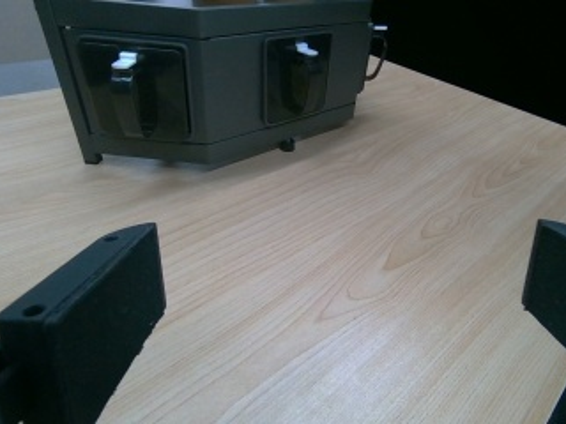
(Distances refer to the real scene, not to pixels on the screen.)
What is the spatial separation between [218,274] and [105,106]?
0.169 metres

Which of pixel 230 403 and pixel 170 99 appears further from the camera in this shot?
pixel 170 99

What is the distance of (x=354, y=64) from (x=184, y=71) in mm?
195

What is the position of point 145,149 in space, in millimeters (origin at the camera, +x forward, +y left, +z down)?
(348, 121, -56)

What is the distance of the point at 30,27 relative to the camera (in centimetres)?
135.2

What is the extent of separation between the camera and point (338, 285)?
264 millimetres

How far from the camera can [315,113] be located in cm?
41.4

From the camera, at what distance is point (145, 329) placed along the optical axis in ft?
0.288

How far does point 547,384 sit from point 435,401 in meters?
0.071

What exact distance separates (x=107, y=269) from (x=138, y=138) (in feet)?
0.961

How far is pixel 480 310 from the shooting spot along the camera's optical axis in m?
0.253

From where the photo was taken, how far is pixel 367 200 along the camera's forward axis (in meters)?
0.352

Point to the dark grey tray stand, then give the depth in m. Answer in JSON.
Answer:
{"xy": [220, 80], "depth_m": 0.316}

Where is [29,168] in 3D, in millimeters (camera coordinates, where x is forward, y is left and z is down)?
(353, 226, -39)

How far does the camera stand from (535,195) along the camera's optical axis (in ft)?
1.255

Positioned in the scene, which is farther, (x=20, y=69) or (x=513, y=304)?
(x=20, y=69)

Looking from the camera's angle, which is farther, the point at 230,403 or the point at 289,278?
the point at 289,278

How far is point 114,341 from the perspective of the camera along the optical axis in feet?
0.244
